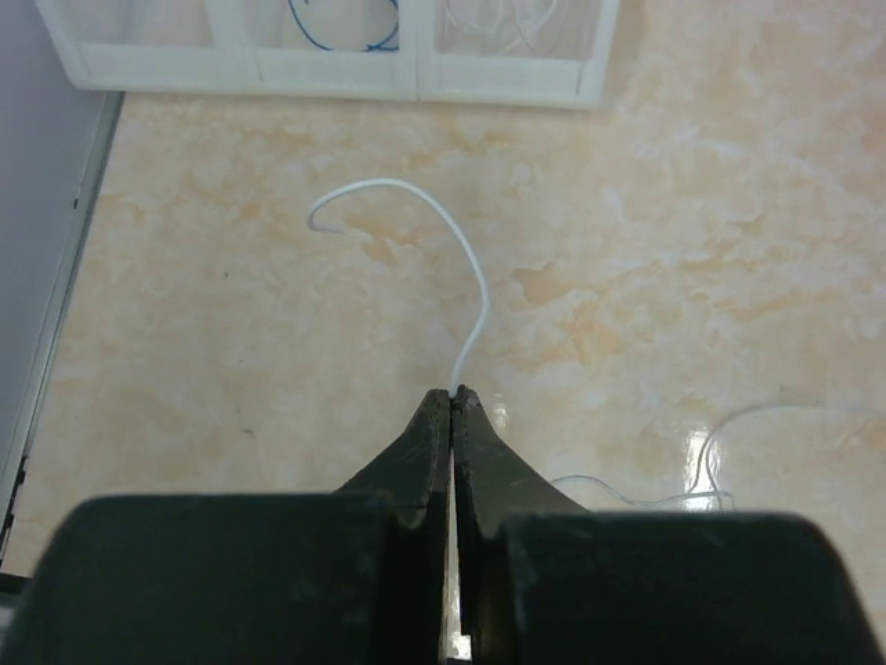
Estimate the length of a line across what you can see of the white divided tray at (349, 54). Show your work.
Physical span ≈ 36.0 cm
Edges: (60, 54), (608, 54)
Span in the image = 608 - 60 = 548 px
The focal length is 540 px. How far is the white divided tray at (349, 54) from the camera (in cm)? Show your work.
Distance from the camera = focal length × physical span / span in the image = 540 × 36.0 / 548 = 35.5 cm
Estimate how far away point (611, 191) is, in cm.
37.4
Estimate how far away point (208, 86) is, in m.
0.37
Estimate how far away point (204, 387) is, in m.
0.36
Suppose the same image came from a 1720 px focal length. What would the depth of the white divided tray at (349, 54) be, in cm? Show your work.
Distance from the camera = focal length × physical span / span in the image = 1720 × 36.0 / 548 = 113.0 cm
